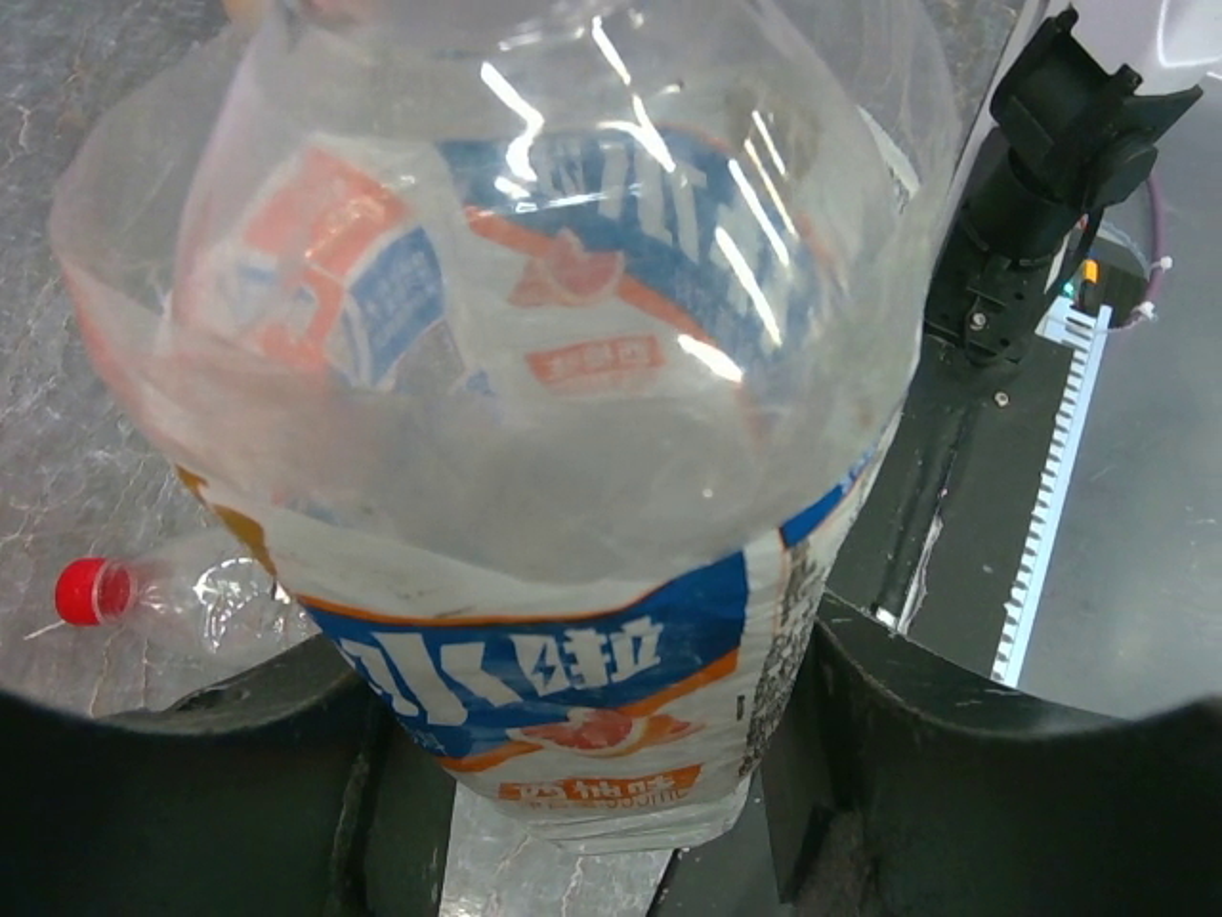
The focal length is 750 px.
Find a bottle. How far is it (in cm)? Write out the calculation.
Position in the image: (201, 600)
Opposite edges: (173, 653), (208, 529)
Size in the image = sqrt((208 - 173)^2 + (653 - 529)^2) = 129 px
Actual size: about 5.8 cm
Depth = focal length * actual size / size in the image = 750 * 5.8 / 129 = 33.7 cm
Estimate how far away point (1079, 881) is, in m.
0.047
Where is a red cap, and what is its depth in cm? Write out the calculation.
Position in the image: (96, 591)
Opposite edges: (94, 558), (94, 623)
Size in the image = 623 - 558 = 65 px
Actual size: about 3.0 cm
Depth = focal length * actual size / size in the image = 750 * 3.0 / 65 = 34.6 cm
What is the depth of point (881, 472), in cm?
43.5
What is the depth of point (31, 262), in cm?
46.0
